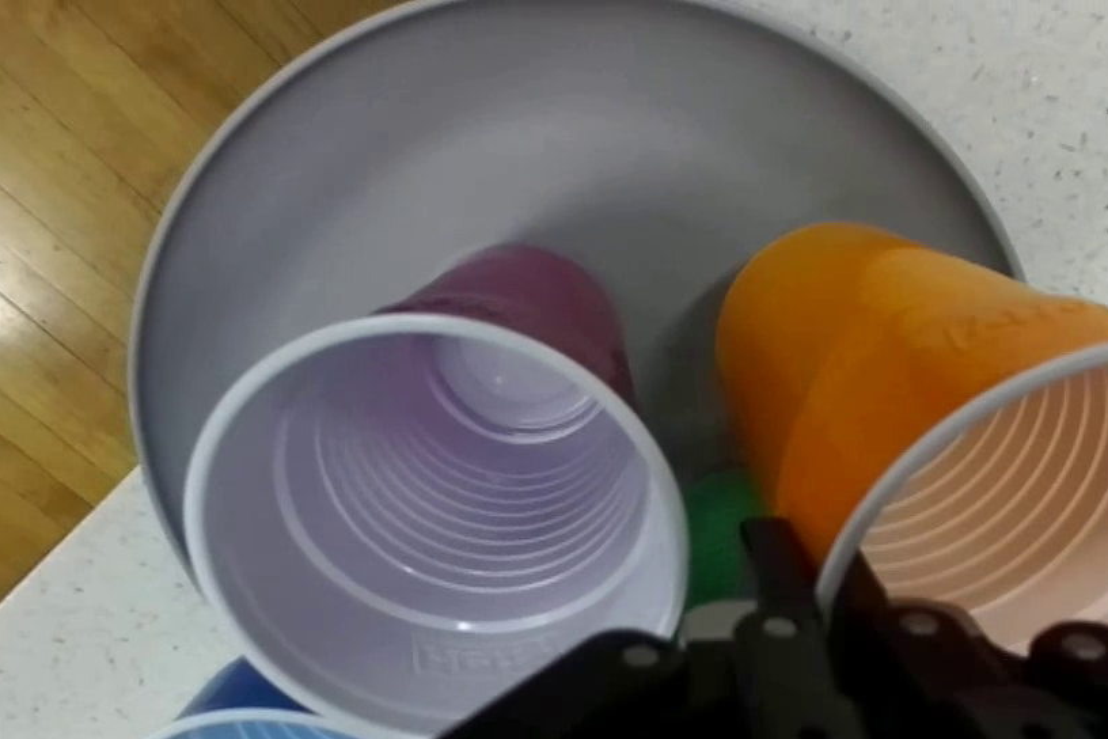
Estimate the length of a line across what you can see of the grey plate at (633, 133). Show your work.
Real span ≈ 22.3 cm
Edge pixels: (137, 307), (964, 175)
Span in the image = √((964 - 137)² + (307 - 175)²) = 837 px
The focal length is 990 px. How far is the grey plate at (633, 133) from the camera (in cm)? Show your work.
Depth = focal length × real span / span in the image = 990 × 22.3 / 837 = 26.4 cm
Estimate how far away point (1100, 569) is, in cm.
19.5
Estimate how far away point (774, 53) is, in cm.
24.0
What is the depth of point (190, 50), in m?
1.065
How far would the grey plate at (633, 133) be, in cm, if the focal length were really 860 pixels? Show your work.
Depth = focal length × real span / span in the image = 860 × 22.3 / 837 = 22.9 cm
